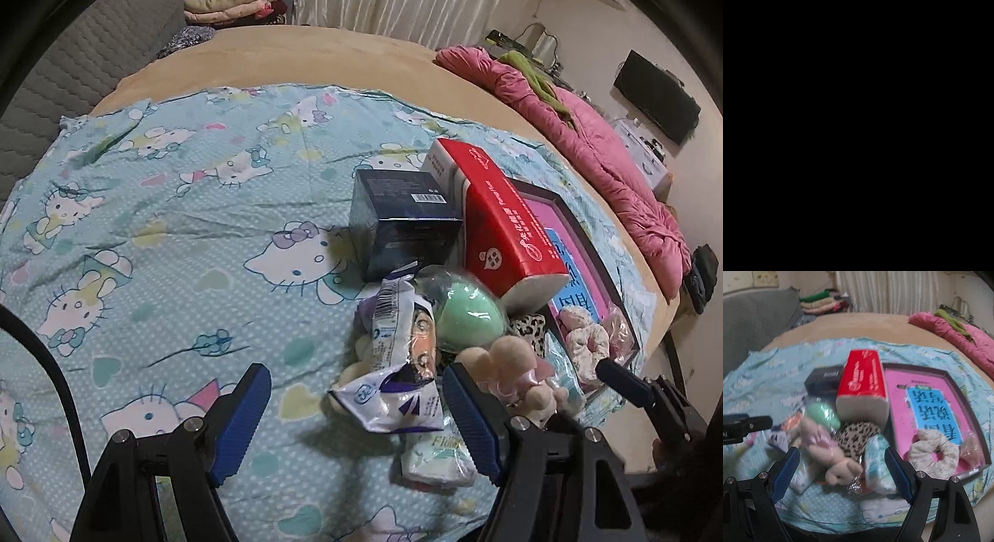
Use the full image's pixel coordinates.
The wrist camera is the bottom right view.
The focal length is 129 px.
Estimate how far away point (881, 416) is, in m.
0.186
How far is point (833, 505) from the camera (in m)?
0.154
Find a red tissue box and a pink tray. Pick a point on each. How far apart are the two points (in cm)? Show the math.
Red tissue box: pixel (862, 383), depth ≈ 18.5 cm
Pink tray: pixel (946, 376), depth ≈ 29.1 cm
Gap in the image plane ≈ 29.9 cm
Depth gap = 29.1 - 18.5 = 10.6 cm
Distance = sqrt(gap in the image plane^2 + depth gap^2) = sqrt(29.9^2 + 10.6^2) = 31.7 cm
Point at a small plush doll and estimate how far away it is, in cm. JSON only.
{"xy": [824, 448], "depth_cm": 14.3}
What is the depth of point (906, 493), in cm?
6.5
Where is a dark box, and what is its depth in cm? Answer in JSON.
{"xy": [824, 379], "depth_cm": 24.4}
